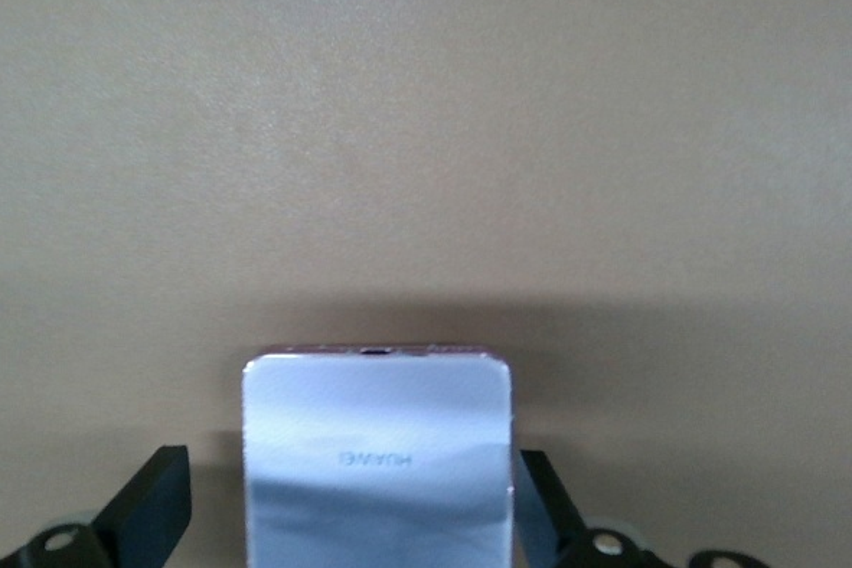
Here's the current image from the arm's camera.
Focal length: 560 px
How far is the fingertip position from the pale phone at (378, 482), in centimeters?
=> approx. 2 cm
